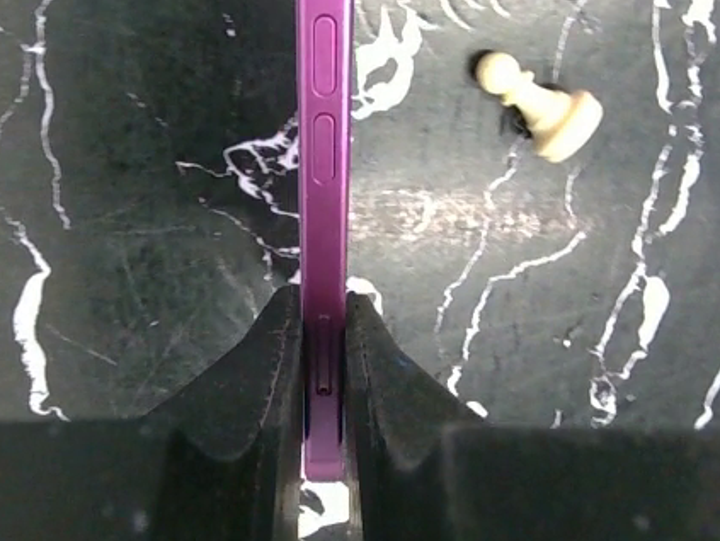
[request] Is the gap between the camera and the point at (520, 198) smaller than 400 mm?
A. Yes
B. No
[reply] A.
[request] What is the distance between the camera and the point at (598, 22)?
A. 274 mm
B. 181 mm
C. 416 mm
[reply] B.
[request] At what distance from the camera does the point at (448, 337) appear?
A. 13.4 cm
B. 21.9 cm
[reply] B.
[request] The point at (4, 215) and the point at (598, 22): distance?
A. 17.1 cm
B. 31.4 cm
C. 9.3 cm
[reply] A.
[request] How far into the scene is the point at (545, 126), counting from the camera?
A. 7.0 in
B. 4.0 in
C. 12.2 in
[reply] A.
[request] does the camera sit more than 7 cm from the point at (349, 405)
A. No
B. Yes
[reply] B.
